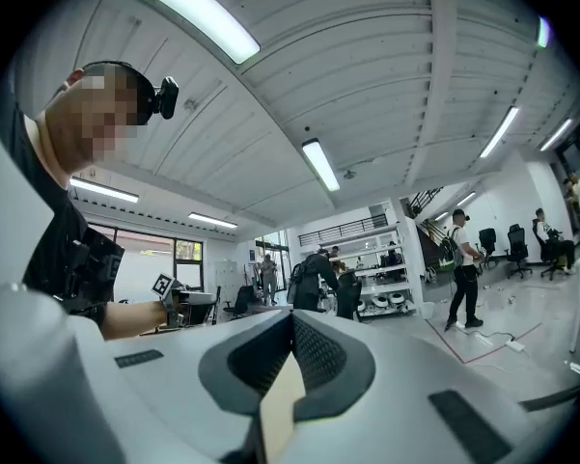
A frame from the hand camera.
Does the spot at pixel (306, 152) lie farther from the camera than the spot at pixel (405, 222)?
no
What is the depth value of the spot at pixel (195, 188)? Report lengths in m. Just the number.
2.35
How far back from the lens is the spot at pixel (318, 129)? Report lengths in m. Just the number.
1.60
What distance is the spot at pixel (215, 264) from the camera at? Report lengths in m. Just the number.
3.93
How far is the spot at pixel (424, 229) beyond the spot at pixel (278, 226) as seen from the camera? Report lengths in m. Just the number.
1.17
